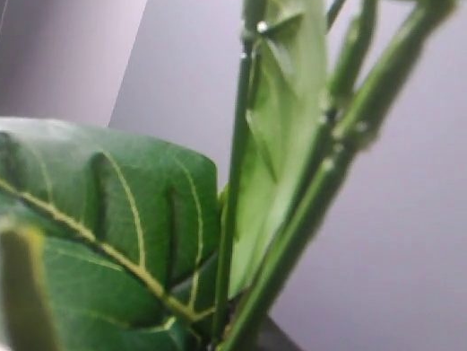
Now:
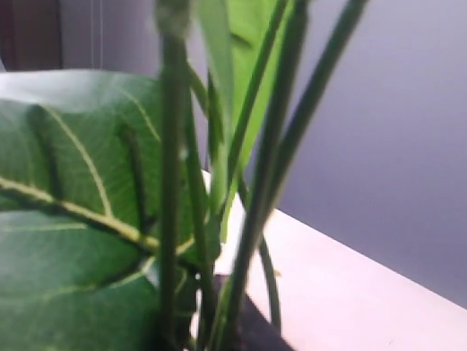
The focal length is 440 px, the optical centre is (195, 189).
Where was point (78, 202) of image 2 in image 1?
moved
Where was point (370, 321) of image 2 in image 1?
out of view
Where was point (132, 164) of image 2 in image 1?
moved
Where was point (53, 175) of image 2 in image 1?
moved
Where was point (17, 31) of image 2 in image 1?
out of view
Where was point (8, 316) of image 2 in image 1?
moved
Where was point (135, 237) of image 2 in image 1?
moved
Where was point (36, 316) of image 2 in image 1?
moved
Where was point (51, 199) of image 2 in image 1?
moved
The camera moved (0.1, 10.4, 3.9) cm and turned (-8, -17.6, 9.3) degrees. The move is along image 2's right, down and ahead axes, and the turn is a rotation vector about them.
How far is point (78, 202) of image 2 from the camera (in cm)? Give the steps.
In image 1: it moved, so can't triangulate
Estimated depth: about 8.2 cm
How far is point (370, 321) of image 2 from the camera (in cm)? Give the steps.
In image 1: out of view, so can't triangulate
Estimated depth: about 46.2 cm
